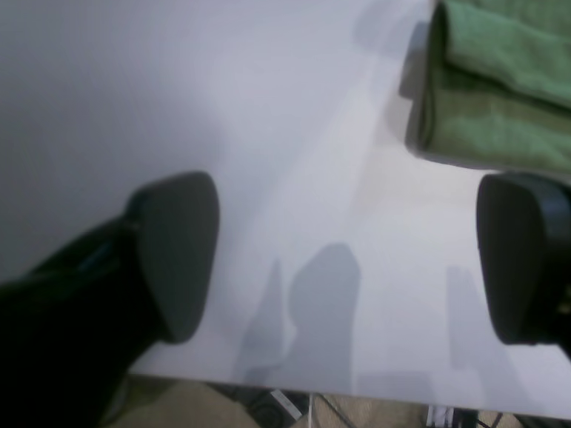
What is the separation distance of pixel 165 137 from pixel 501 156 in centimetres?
15.9

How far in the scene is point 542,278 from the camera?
0.07 m

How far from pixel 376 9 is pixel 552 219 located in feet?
0.53

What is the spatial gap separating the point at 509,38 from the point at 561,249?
0.523 feet

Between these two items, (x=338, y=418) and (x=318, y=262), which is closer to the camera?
(x=318, y=262)

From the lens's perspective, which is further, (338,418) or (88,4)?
(338,418)

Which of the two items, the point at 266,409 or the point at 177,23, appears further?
the point at 266,409

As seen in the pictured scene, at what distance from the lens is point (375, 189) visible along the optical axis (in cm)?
19.0

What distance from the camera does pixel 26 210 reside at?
206 mm

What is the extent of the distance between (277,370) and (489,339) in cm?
10.3

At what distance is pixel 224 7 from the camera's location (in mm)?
199

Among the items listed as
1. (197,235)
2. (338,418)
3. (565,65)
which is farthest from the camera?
(338,418)

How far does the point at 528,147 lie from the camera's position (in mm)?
178

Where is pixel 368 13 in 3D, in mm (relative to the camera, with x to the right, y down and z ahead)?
(40, -97, 192)

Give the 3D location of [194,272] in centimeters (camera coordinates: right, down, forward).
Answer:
(-2.0, 1.4, 9.8)

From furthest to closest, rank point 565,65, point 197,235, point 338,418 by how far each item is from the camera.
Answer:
1. point 338,418
2. point 565,65
3. point 197,235

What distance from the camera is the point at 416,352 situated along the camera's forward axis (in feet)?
0.61

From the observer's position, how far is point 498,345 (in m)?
0.18

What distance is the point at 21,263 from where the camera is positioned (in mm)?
206

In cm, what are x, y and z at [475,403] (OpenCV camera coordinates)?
(9.2, 9.2, 18.1)

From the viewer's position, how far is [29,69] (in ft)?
0.68

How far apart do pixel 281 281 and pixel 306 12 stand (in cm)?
12.9

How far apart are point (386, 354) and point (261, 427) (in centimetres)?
92.6
